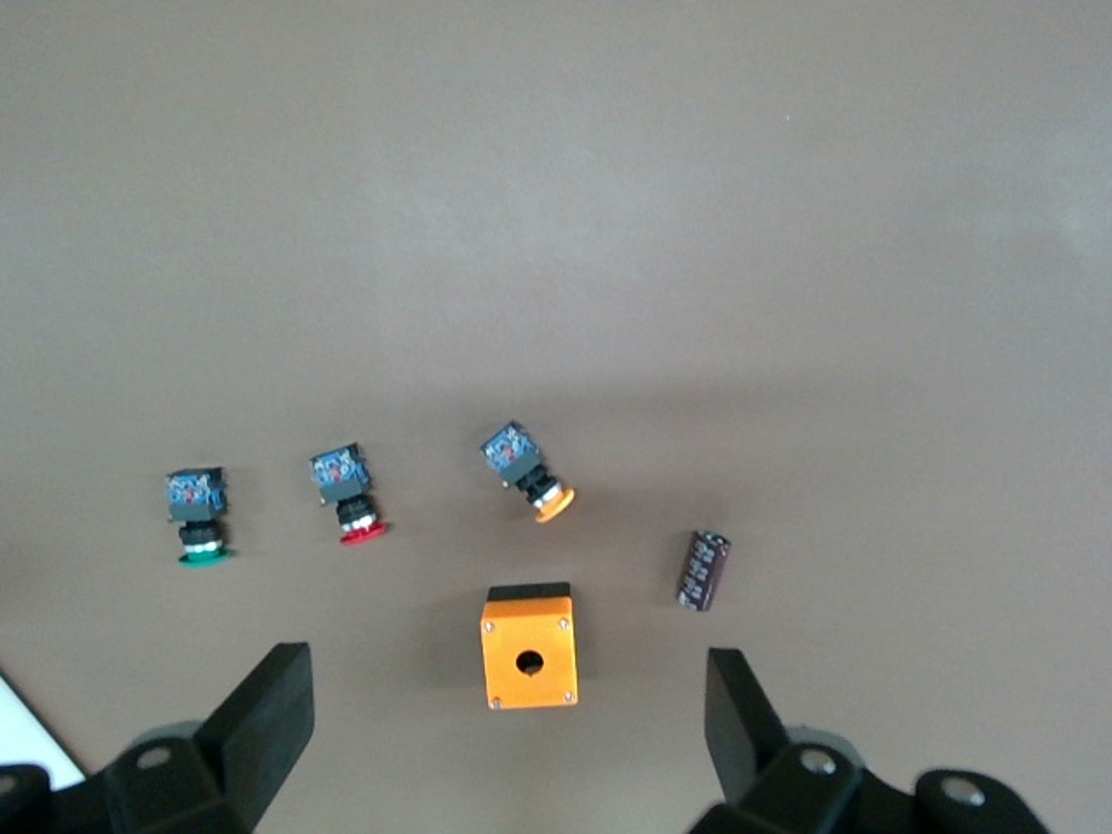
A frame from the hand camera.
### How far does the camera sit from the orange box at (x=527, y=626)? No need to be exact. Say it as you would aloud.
Twenty-one inches

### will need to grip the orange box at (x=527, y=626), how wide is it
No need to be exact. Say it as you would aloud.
Three inches

